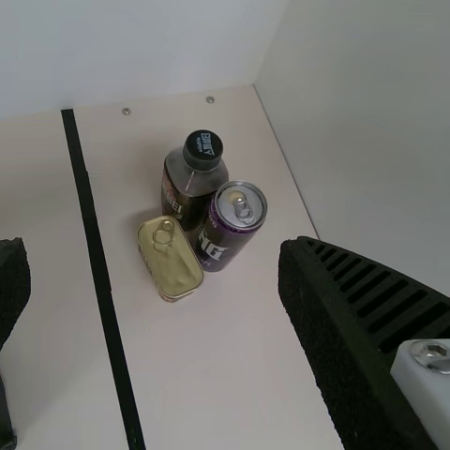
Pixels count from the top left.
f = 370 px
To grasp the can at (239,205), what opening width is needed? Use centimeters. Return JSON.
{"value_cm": 5.2}
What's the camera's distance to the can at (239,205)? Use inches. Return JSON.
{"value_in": 14.6}
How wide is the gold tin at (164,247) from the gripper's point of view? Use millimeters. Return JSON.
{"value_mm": 58}
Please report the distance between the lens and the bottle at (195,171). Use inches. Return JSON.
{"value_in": 15.3}
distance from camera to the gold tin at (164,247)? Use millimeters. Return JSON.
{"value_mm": 452}
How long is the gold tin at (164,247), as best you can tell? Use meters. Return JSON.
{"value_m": 0.101}
